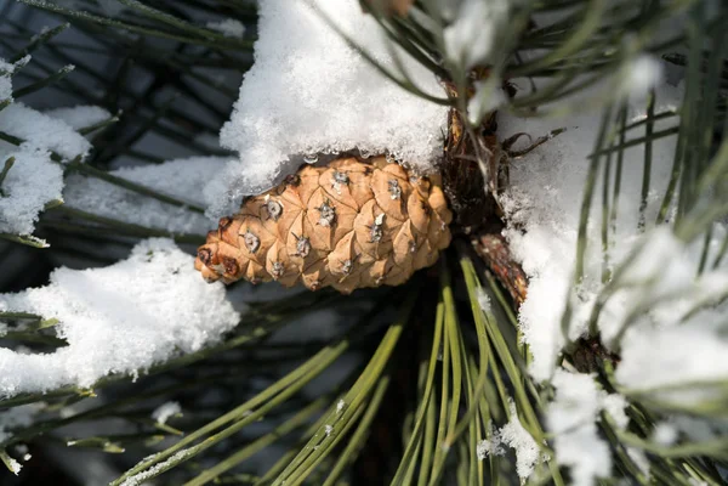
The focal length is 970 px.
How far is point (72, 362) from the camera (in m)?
0.220
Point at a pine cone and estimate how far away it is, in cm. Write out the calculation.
Location: (334, 230)
Edges: (198, 252), (448, 210)
Apparent size = √((448 - 198)² + (252 - 210)²) = 254 px
Real size ≈ 5.6 cm
Depth = focal length × real size / apparent size = 970 × 5.6 / 254 = 21.4 cm
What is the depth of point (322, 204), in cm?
21.1
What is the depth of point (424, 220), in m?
0.217
